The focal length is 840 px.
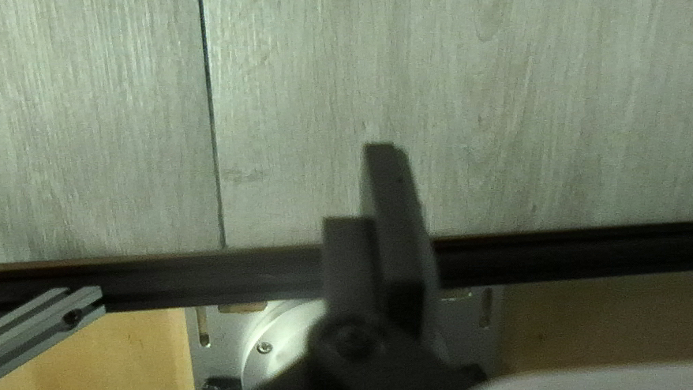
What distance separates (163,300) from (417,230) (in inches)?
14.33

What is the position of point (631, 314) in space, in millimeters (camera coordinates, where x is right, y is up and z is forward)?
(174, -73, 531)

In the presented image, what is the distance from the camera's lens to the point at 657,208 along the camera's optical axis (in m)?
0.490

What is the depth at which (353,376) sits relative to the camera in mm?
104

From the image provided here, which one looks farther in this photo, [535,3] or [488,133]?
[488,133]

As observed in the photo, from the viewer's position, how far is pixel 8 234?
0.458 m

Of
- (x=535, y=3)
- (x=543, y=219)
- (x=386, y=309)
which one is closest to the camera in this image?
(x=386, y=309)

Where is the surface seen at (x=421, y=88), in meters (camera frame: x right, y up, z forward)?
(0.038, 0.054, 0.435)

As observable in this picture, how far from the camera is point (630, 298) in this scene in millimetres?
524

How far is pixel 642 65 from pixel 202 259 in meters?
0.255

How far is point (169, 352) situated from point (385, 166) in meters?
0.410

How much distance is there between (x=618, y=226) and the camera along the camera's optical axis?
49.4 centimetres

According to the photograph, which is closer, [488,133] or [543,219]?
[488,133]

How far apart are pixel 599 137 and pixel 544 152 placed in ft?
0.098

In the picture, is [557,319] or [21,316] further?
[557,319]

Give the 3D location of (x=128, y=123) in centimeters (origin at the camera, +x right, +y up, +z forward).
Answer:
(-11.2, 3.7, 42.9)

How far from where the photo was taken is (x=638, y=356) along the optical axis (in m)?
0.552

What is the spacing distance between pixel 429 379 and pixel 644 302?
0.459 m

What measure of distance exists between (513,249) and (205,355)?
0.192 meters

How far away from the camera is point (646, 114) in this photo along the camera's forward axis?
1.497 ft

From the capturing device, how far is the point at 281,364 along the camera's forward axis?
1.610 feet

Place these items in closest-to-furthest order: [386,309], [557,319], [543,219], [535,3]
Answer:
[386,309]
[535,3]
[543,219]
[557,319]

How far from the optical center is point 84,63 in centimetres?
40.9
